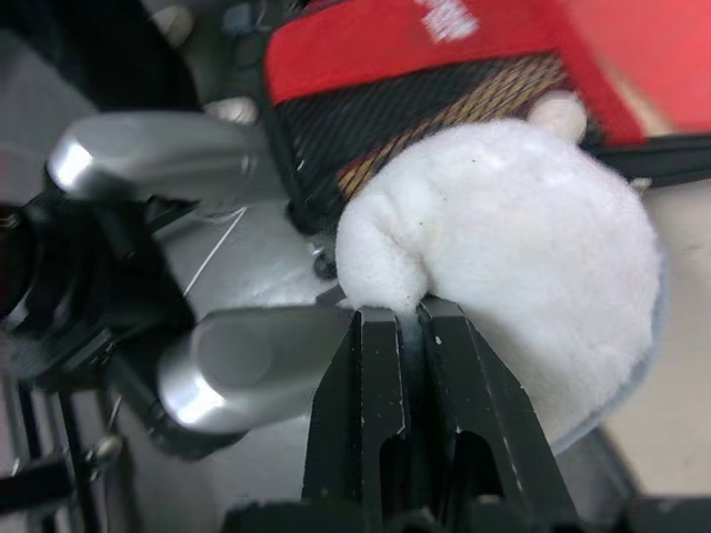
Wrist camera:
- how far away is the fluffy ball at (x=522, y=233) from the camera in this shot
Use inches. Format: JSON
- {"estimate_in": 3.7}
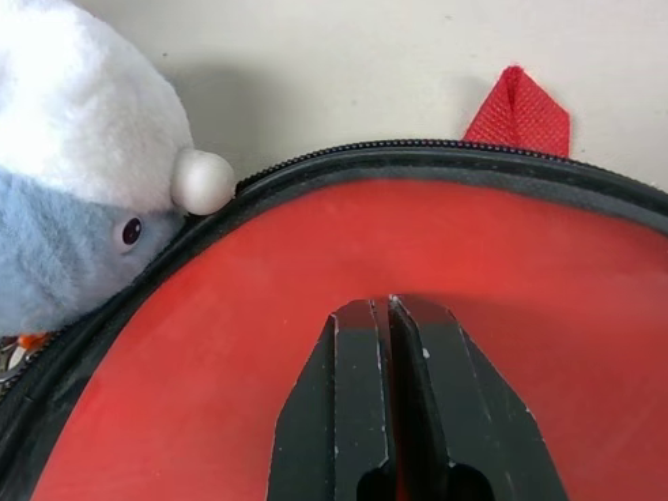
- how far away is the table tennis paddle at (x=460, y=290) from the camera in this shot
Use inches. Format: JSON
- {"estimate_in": 4.3}
